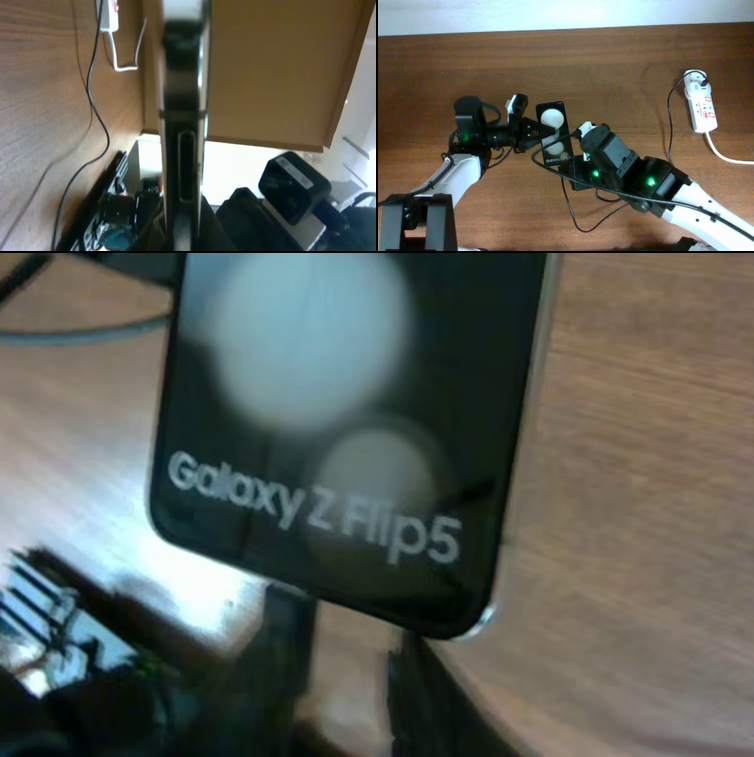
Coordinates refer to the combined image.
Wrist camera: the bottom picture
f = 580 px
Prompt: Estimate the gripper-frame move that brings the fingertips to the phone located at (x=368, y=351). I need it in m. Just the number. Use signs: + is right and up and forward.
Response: (0.004, 0.045, 0.017)

